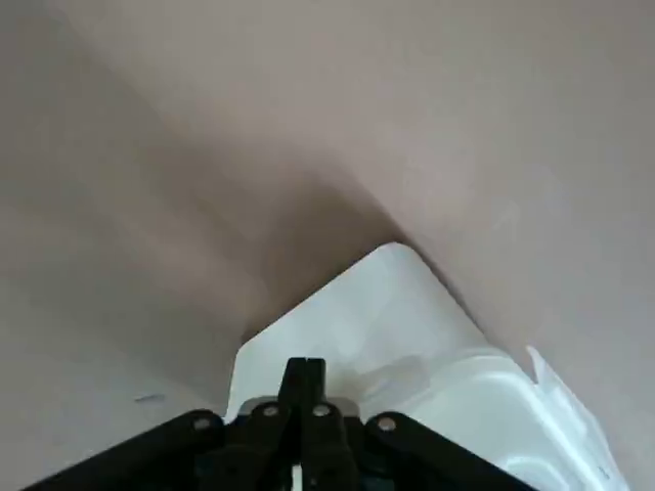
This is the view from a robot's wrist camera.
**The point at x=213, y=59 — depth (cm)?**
Approximately 17 centimetres.

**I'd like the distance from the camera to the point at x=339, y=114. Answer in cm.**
The depth is 19 centimetres.

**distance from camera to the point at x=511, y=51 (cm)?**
Somewhere near 19 centimetres.

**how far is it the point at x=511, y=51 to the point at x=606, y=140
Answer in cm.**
Straight line: 8 centimetres.

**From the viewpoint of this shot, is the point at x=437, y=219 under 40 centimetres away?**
Yes.

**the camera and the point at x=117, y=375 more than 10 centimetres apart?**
Yes.

